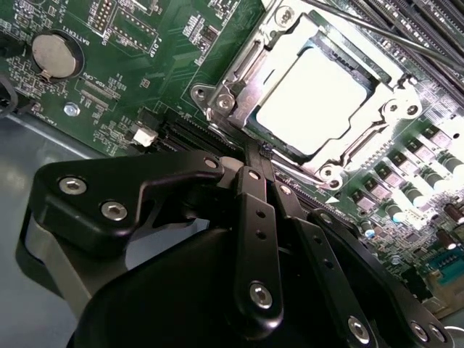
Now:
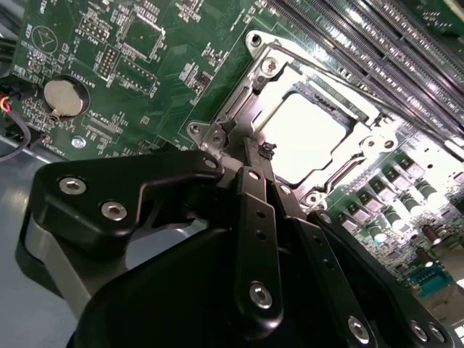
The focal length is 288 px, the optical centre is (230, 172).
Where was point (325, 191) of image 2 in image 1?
[341, 163]
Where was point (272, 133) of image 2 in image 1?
[285, 96]
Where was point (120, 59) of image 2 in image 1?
[117, 11]
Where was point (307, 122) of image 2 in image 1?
[325, 82]
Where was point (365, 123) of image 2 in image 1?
[387, 85]
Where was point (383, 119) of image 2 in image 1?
[407, 80]
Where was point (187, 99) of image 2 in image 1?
[191, 58]
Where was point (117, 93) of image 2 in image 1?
[114, 52]
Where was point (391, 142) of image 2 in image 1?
[415, 107]
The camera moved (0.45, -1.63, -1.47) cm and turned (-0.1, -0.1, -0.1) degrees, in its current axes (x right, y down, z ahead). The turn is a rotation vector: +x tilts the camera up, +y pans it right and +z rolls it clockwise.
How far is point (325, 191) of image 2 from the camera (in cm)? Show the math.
Match in image 1: (341, 163)
Lens distortion: small
Without the rotation = (341, 163) rotated by (0.1, 0.1, 0.1) degrees = (342, 163)
Disparity in y = 163 - 191 = -28 px
Pixels from centre = 163 - 172 = -9 px
Depth = (focal length * move down - pixels from centre * move ahead) / disparity = (288 * (-1.63) - (-9) * (-1.47)) / (-28) = (-469.44 - 13.23) / (-28) = -482.67 / (-28) = 17.2 cm
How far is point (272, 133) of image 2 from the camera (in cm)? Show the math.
Match in image 1: (285, 96)
Lens distortion: small
Without the rotation = (285, 96) rotated by (0.1, 0.1, 0.1) degrees = (286, 96)
Disparity in y = 96 - 133 = -37 px
Pixels from centre = 96 - 172 = -76 px
Depth = (focal length * move down - pixels from centre * move ahead) / disparity = (288 * (-1.63) - (-76) * (-1.47)) / (-37) = (-469.44 - 111.72) / (-37) = -581.16 / (-37) = 15.7 cm
